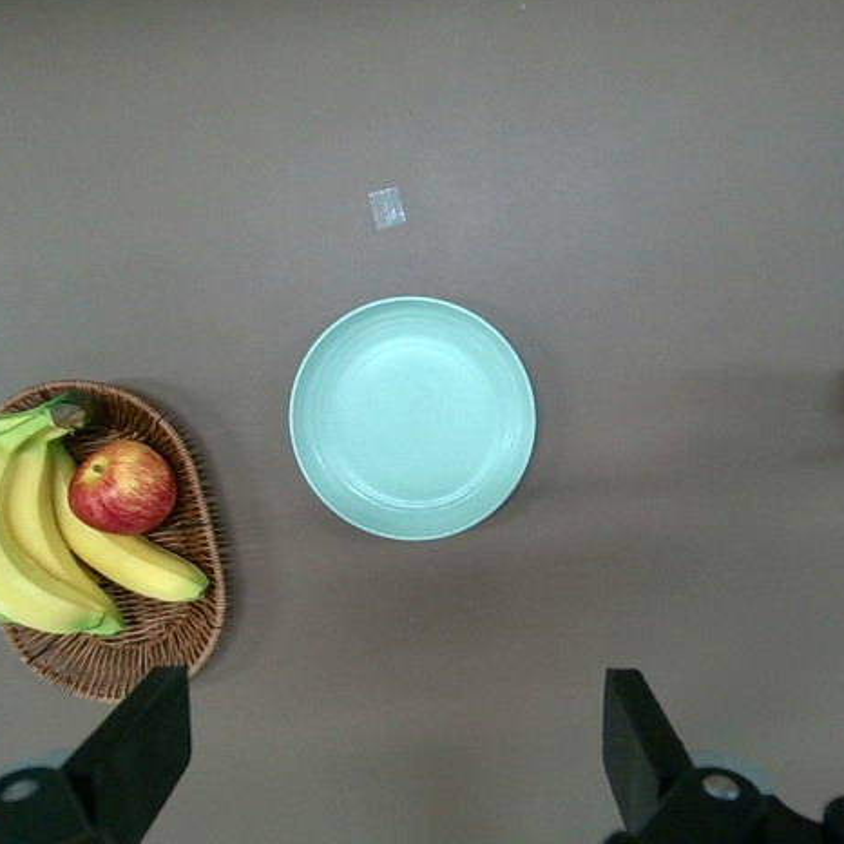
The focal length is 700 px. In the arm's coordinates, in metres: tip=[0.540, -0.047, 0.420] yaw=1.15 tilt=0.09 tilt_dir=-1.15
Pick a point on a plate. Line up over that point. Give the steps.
Plate: at (412, 401)
Going straight down, the gripper lands at: (462, 413)
Gap right in the picture ≈ -0.042 m
Gap up in the picture ≈ 0.011 m
Picture right, in the arm's axes = (cos(yaw), sin(yaw)) = (cos(1.15), sin(1.15)) = (0.408, 0.913)
Picture up, in the arm's axes = (-sin(yaw), cos(yaw)) = (-0.913, 0.408)
Move = gap right * picture right + gap up * picture up = -0.042 * (0.408, 0.913) + 0.011 * (-0.913, 0.408) = (-0.027, -0.034) m
Target = tip + move = (0.540, -0.047) + (-0.027, -0.034) = (0.513, -0.081) m
Length of the move = sqrt((-0.027)^2 + (-0.034)^2) = 0.043 m
Lined up already (within 0.02 m)? 0.043 >= 0.02, so no
